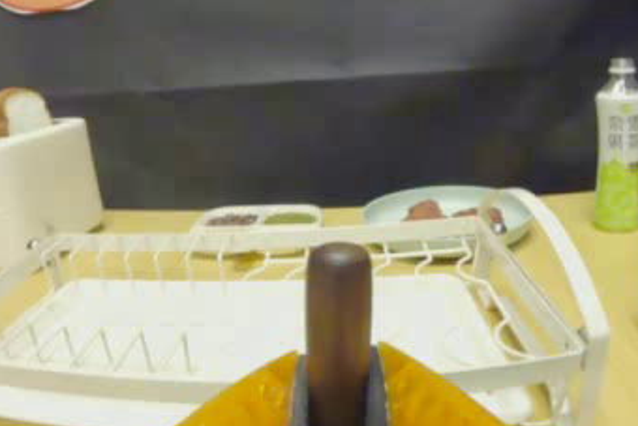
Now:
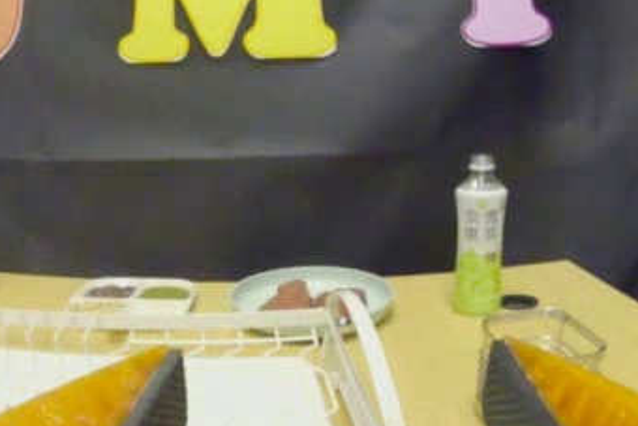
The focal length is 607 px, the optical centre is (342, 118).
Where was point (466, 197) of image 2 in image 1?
[608, 102]
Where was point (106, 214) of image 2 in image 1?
[225, 143]
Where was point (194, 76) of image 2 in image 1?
out of view
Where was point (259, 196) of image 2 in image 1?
[387, 117]
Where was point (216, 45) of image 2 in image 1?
out of view
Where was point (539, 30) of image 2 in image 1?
out of view
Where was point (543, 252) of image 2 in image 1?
out of view
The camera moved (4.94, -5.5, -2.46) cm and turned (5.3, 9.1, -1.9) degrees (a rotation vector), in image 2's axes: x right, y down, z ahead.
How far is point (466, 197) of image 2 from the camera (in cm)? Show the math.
Match in image 1: (608, 102)
Lens distortion: too large to triangulate
Estimated depth ~ 67.9 cm
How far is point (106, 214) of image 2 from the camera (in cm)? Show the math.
Match in image 1: (225, 143)
Lens distortion: too large to triangulate
Estimated depth ~ 88.7 cm
